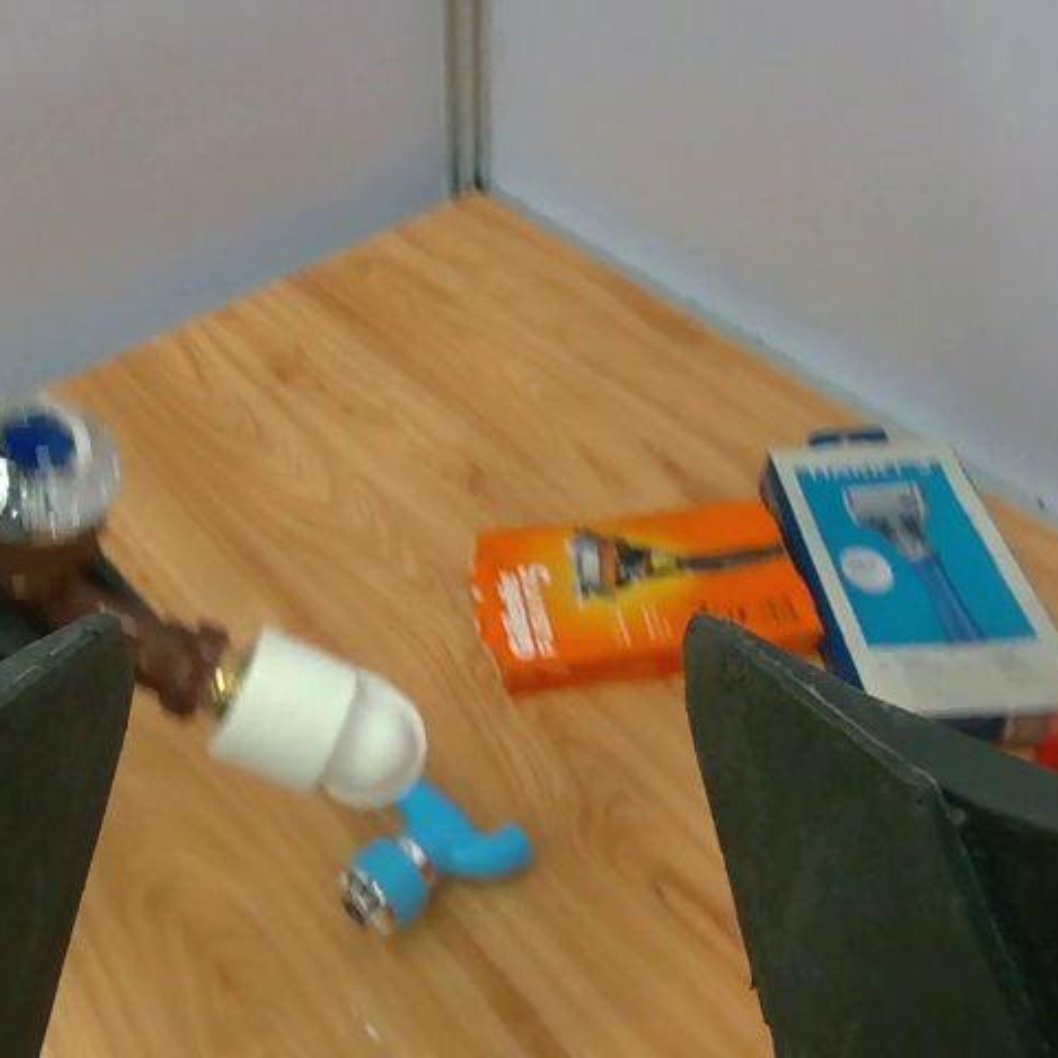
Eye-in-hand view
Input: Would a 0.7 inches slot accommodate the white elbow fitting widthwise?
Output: No
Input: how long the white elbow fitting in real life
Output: Approximately 2.3 inches.
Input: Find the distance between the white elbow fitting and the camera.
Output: The depth is 9.8 inches.
